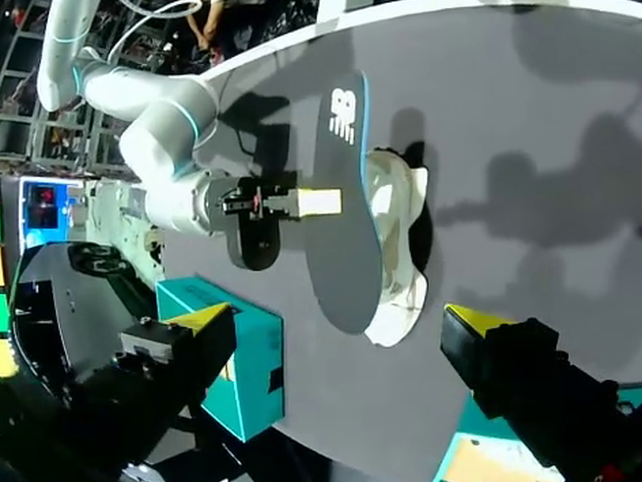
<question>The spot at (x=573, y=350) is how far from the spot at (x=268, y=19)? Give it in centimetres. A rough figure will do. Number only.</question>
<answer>229</answer>
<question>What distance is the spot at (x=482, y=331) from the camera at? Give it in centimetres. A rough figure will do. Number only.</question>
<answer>8</answer>
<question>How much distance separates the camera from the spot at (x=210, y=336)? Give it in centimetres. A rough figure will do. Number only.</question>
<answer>9</answer>
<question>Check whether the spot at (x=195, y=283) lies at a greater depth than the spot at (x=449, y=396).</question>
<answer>Yes</answer>
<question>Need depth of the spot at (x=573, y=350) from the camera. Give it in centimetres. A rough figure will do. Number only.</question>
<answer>28</answer>
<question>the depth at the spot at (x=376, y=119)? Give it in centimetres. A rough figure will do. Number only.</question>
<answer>45</answer>
